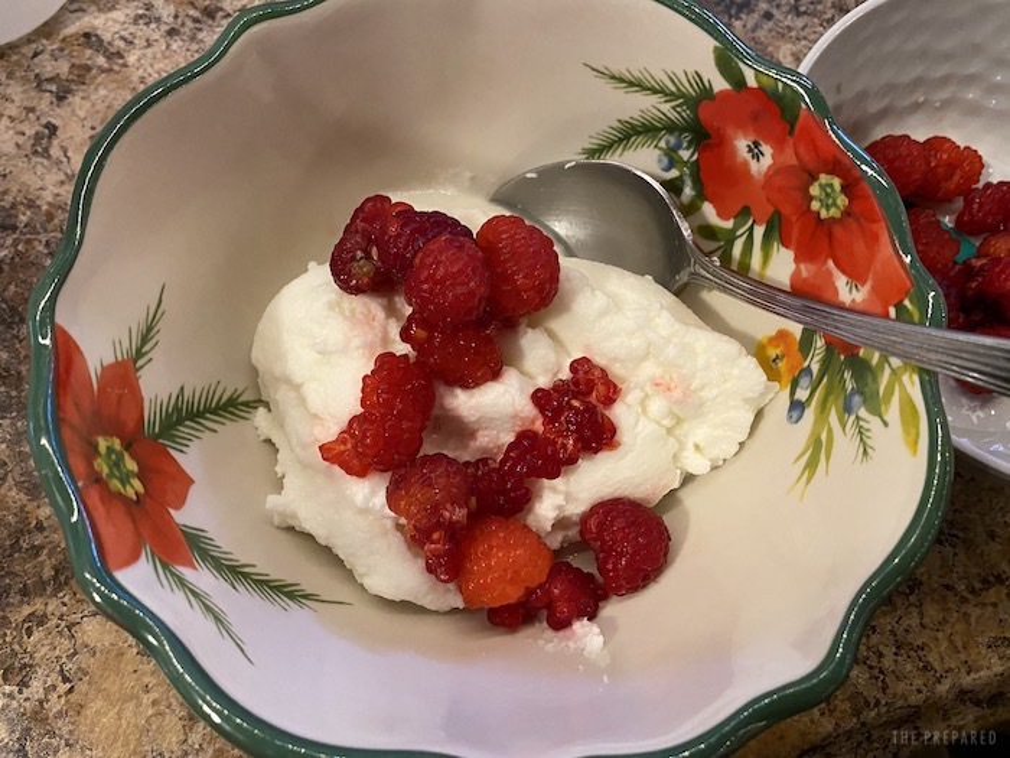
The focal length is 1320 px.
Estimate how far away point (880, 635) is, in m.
0.258
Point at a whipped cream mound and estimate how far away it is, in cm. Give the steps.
Location: (473, 423)
Edge pixels: (261, 436), (772, 384)
Size in pixels = √((772 - 261)² + (436 - 384)²) = 514 px
Actual size ≈ 9.7 cm
Distance = focal length · actual size / size in pixels = 1320 · 9.7 / 514 = 24.9 cm
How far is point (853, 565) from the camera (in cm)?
22.3
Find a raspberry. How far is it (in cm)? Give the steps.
Location: (433, 508)
Edge pixels: (422, 455), (446, 581)
Size in pixels = √((446 - 422)² + (581 - 455)²) = 128 px
Actual size ≈ 2.2 cm
Distance = focal length · actual size / size in pixels = 1320 · 2.2 / 128 = 22.7 cm
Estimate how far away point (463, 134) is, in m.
0.283
